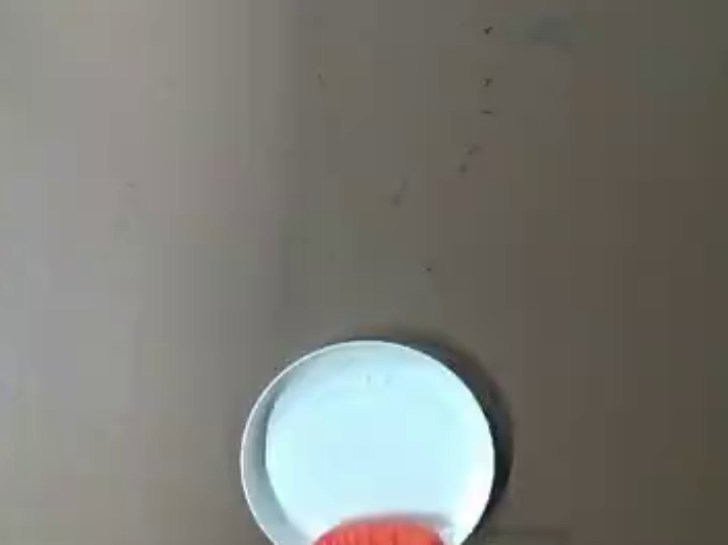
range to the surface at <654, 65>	561 mm.
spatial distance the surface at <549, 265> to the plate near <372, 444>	184 mm.
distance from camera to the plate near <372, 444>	589 mm.
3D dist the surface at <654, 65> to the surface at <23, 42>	444 mm.
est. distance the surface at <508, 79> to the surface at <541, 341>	188 mm.
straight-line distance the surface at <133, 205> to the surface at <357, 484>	263 mm.
